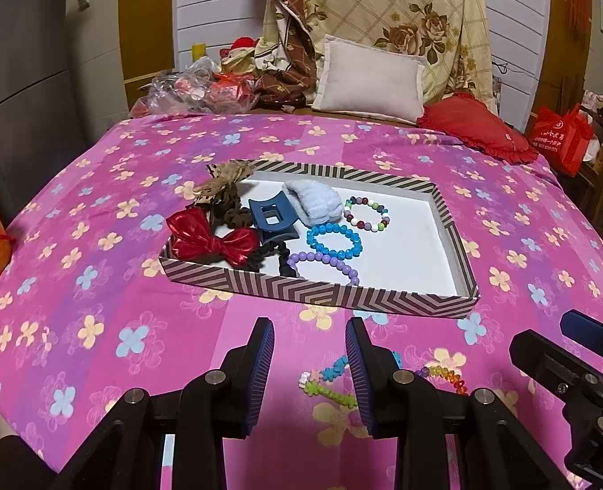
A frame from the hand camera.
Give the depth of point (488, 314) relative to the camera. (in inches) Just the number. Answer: 9.9
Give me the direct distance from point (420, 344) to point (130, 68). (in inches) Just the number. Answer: 63.5
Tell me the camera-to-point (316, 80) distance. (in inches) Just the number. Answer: 35.1
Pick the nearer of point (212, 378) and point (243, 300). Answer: point (212, 378)
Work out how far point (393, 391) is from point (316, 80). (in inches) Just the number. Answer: 41.5
